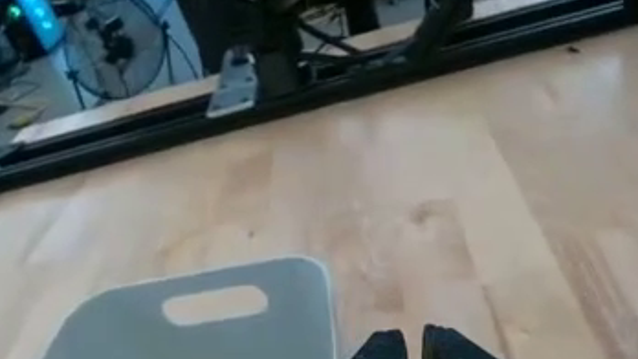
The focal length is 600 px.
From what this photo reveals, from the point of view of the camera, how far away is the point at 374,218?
42.9 cm

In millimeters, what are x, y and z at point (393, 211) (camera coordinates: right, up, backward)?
(54, -24, -432)

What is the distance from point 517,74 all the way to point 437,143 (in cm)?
12.8

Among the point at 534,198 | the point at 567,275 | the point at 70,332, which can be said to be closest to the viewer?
the point at 70,332

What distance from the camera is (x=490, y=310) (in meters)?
0.326

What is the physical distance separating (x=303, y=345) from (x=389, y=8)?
25.34 inches

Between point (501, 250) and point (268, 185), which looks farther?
point (268, 185)

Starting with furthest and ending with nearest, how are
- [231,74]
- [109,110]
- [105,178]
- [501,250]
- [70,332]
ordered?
[109,110] → [231,74] → [105,178] → [501,250] → [70,332]

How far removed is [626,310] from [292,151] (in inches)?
13.00

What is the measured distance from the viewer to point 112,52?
3.270 metres

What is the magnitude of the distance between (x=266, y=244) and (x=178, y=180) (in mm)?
167

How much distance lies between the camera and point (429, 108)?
546 mm

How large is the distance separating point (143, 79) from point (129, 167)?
113.46 inches

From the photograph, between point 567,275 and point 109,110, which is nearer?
point 567,275

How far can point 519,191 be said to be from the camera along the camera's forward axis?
407 mm

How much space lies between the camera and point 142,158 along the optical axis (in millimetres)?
637

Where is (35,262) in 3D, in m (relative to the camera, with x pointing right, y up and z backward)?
(-0.244, -0.073, -0.521)

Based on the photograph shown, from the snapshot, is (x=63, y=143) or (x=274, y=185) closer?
(x=274, y=185)

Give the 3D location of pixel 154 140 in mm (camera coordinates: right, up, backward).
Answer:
(-171, 40, -639)

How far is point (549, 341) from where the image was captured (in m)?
0.296

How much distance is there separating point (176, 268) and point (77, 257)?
0.110 metres

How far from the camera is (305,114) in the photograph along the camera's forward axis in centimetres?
61.1

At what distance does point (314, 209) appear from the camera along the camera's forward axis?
46.4 centimetres
